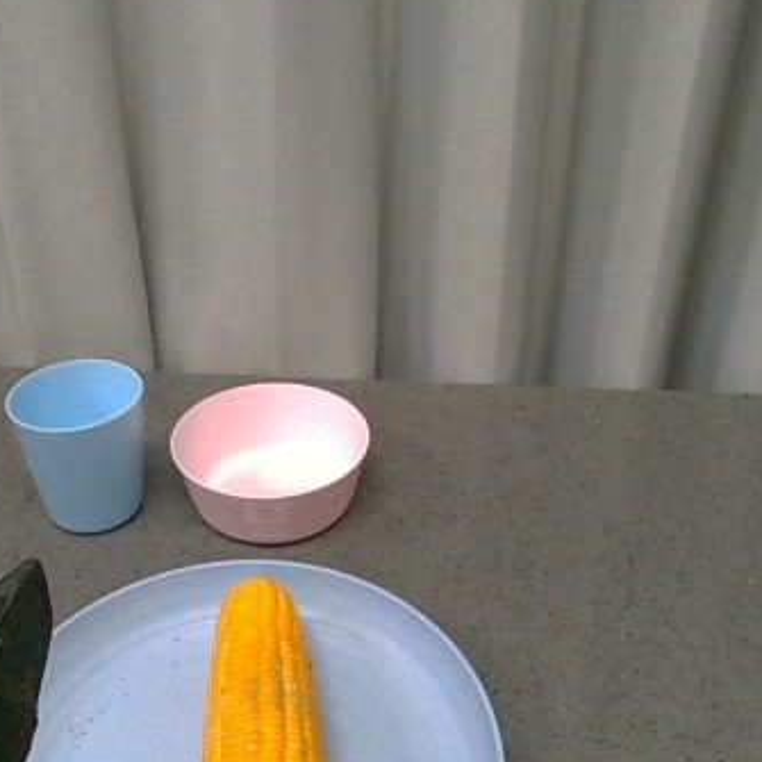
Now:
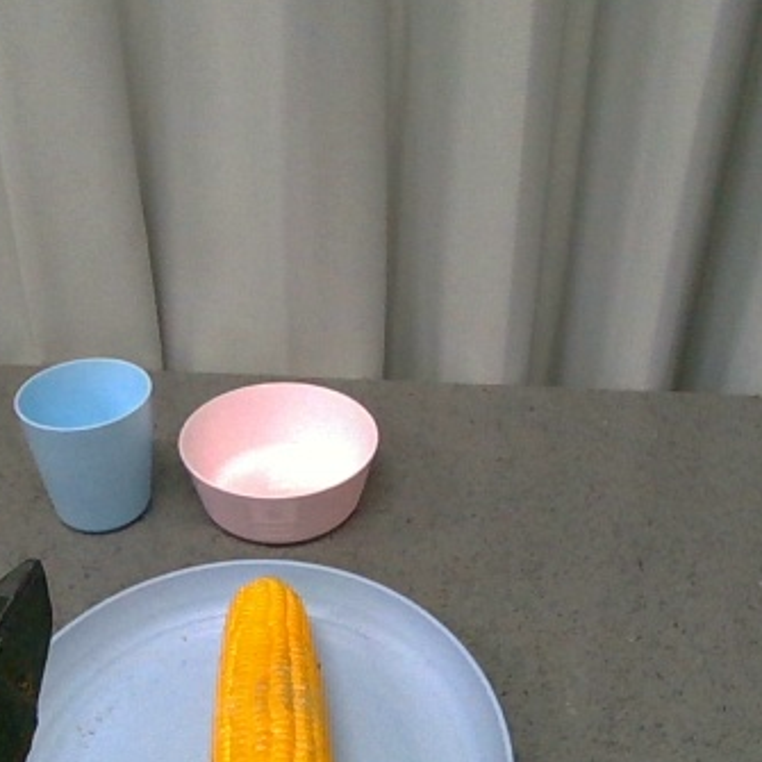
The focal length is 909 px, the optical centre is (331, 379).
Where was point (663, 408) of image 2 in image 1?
[654, 406]
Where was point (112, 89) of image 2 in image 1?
[102, 91]
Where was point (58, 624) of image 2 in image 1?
[54, 624]
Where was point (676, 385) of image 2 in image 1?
[667, 384]
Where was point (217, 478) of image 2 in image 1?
[208, 479]
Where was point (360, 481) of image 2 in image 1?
[351, 481]
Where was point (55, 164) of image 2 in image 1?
[46, 166]
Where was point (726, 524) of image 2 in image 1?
[717, 522]
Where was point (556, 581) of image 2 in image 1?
[547, 579]
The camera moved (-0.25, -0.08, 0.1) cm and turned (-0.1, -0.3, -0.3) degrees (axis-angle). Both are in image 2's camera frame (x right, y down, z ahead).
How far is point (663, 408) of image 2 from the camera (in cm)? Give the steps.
Same point in image 1: (654, 406)
Lens distortion: small
Corrected for the turn = (654, 406) rotated by (0.1, 0.3, 0.3) degrees = (659, 406)
Shift in x = 659 - 663 = -4 px, too small to triangulate
Depth by eye ~ 66.7 cm
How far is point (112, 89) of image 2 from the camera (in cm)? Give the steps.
Same point in image 1: (102, 91)
Lens distortion: small
Corrected for the turn = (102, 91) rotated by (0.1, 0.3, 0.3) degrees = (108, 88)
Shift in x = 108 - 112 = -4 px, too small to triangulate
Depth by eye ~ 60.4 cm
